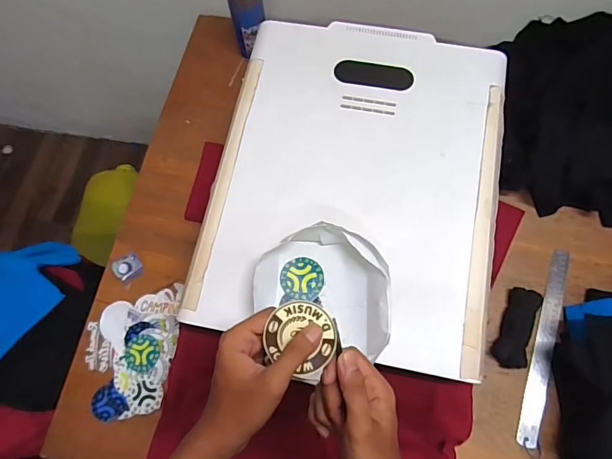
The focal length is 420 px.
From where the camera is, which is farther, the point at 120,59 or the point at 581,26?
the point at 120,59

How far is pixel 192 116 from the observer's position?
0.838m

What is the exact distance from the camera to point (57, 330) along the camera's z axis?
87.0 cm

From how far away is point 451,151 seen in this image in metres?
0.606

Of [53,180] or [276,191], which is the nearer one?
[276,191]

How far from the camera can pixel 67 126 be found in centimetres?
176.1

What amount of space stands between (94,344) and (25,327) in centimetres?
27.6

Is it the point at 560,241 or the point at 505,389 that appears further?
the point at 560,241

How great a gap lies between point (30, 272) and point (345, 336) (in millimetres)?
744

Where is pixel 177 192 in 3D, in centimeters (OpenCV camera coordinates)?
(-23.9, -6.9, 77.4)

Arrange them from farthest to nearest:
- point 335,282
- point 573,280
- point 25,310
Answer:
point 25,310 → point 573,280 → point 335,282

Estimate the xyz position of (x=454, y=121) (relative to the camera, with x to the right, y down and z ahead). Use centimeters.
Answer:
(22.0, -15.9, 61.8)

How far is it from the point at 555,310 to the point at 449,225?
0.282 meters

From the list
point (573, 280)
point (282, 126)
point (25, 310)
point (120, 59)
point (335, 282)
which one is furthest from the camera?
point (120, 59)

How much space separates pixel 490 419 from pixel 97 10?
5.955 ft

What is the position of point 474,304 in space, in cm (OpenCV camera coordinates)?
(21.8, 9.8, 54.0)

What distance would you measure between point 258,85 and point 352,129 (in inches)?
6.47

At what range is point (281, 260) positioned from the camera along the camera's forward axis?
0.560 meters

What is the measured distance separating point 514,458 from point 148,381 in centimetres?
57.9

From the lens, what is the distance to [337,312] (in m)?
0.537

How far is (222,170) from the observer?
0.614 metres

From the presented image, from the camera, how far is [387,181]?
1.962 feet

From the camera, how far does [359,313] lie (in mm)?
528
